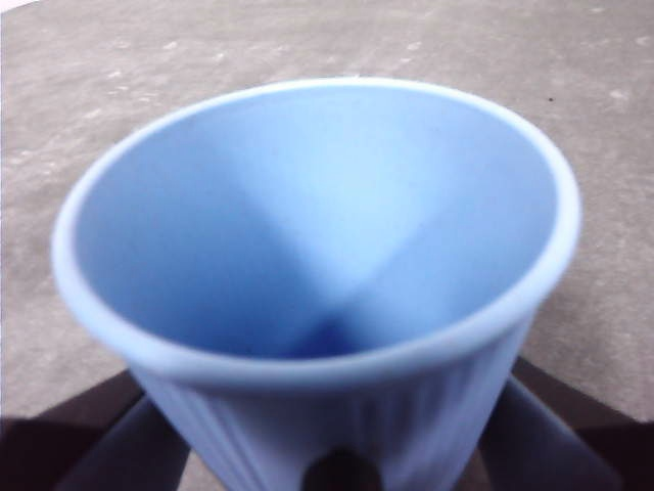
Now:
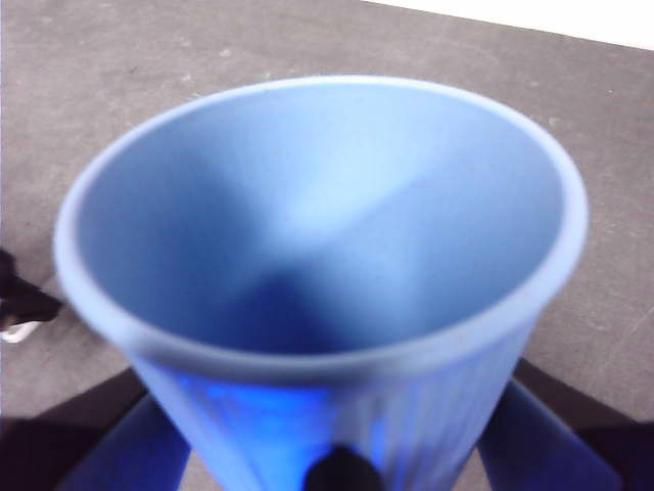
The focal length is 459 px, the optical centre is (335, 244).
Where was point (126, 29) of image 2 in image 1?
[58, 44]
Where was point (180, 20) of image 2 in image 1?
[124, 28]
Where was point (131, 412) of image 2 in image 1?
on the gripper
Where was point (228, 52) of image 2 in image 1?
[173, 44]
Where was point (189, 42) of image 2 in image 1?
[128, 43]
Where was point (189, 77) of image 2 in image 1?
[117, 72]
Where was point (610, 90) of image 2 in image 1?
out of view
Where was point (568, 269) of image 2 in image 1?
moved
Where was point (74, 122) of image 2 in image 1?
out of view
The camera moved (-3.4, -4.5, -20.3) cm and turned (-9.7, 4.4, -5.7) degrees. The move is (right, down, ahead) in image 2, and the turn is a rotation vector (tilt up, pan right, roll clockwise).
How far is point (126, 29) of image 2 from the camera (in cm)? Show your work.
In image 1: (58, 44)
Lens distortion: small
Without the rotation = (58, 44) rotated by (9.7, -4.4, 5.7) degrees = (4, -105)
Disparity in y = -105 − 29 = -134 px
Pixels from centre = -105 − 244 = -349 px
Depth = (focal length × move down − pixels from centre × move ahead) ÷ disparity = (459 × (-4.5) − (-349) × (-20.3)) ÷ (-134) = (-2065.5 − 7084.7) ÷ (-134) = -9150.2 ÷ (-134) = 68.3 cm
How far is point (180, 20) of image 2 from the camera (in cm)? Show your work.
In image 1: (124, 28)
Lens distortion: small
Without the rotation = (124, 28) rotated by (9.7, -4.4, 5.7) degrees = (84, -114)
Disparity in y = -114 − 20 = -134 px
Pixels from centre = -114 − 244 = -358 px
Depth = (focal length × move down − pixels from centre × move ahead) ÷ disparity = (459 × (-4.5) − (-358) × (-20.3)) ÷ (-134) = (-2065.5 − 7267.4) ÷ (-134) = -9332.9 ÷ (-134) = 69.6 cm
